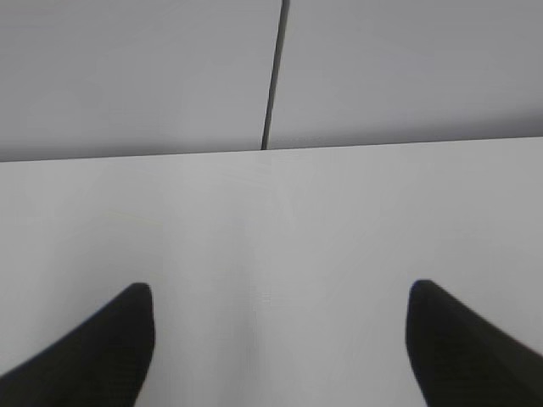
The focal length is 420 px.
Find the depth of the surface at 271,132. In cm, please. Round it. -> 45
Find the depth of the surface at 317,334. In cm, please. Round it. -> 33
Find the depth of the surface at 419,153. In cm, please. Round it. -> 46
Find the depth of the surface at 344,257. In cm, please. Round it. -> 37
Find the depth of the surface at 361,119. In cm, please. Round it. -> 46
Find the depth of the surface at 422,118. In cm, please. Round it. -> 47
